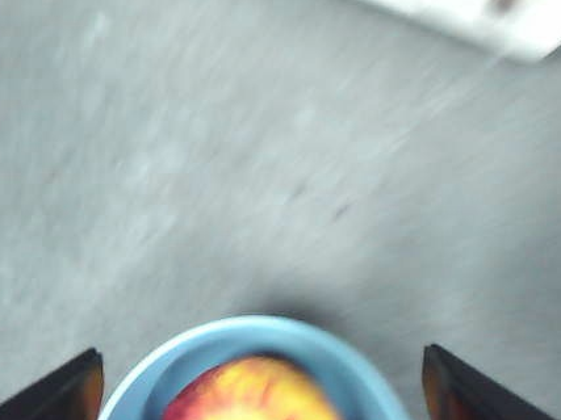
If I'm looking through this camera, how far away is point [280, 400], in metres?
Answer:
That's 0.207 m.
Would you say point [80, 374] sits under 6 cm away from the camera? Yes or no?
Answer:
No.
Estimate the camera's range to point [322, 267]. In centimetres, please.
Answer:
It's about 28.7 cm away.
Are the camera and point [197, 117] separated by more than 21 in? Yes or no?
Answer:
No.
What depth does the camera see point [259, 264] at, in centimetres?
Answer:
28.7 cm.
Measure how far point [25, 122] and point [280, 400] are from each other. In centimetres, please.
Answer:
roughly 20.4 cm
